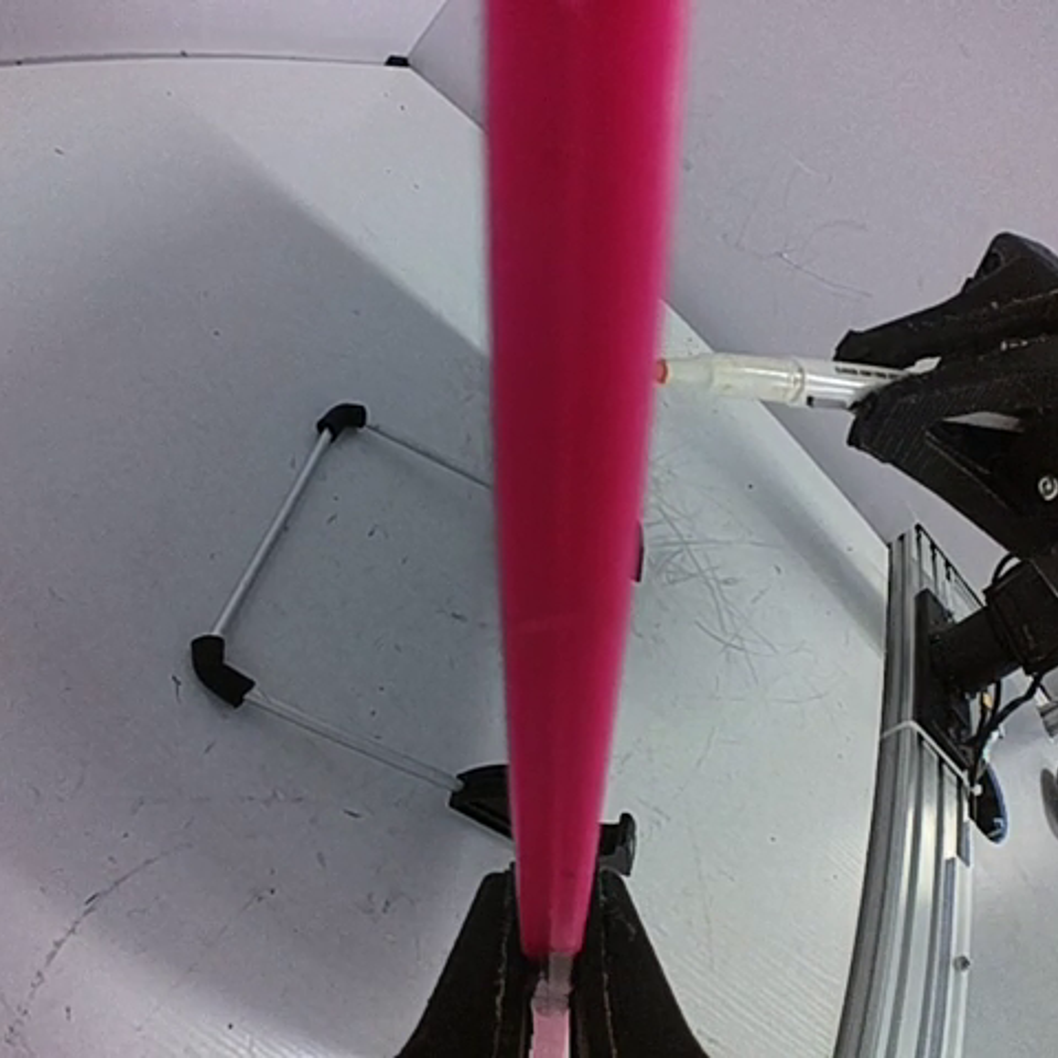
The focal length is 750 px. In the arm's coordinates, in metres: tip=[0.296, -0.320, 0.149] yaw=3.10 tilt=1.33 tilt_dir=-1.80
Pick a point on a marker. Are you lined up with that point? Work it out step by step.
Marker: at (805, 384)
Where the gripper would land if lowered vertically: (254, 996)
Error right in the image ≈ 0.027 m
Error up in the image ≈ 0.091 m
Image right, in the arm's axes = (cos(yaw), sin(yaw)) = (cos(3.10), sin(3.10)) = (-0.999, 0.042)
Image up, in the arm's axes = (-sin(yaw), cos(yaw)) = (-0.042, -0.999)
Move = error right × image right + error up × image up = 0.027 × (-0.999, 0.042) + 0.091 × (-0.042, -0.999) = (-0.031, -0.090) m
New position = tip + move = (0.296, -0.320) + (-0.031, -0.090) = (0.265, -0.410) m
Length of the move = √((-0.031)² + (-0.090)²) = 0.095 m
Lined up (within 0.02 m)? 0.095 ≥ 0.02, so no
